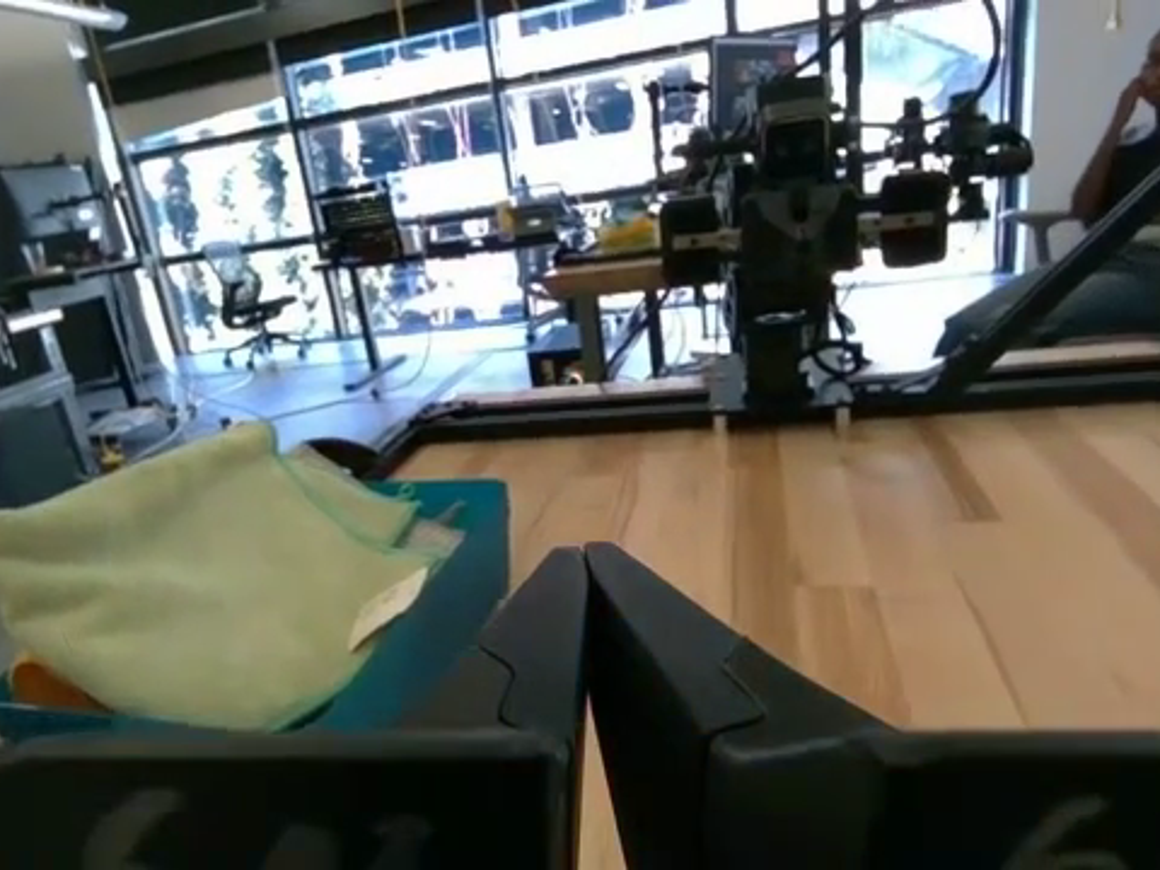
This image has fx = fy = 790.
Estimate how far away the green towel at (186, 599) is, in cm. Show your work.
Physical size ≈ 23.5 cm
Opposite edges: (25, 652), (429, 520)
Size in the image = √((429 - 25)² + (652 - 520)²) = 425 px
Distance = focal length · physical size / size in the image = 790 · 23.5 / 425 = 43.7 cm
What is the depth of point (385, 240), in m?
4.086
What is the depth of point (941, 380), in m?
0.690
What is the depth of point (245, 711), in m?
0.353
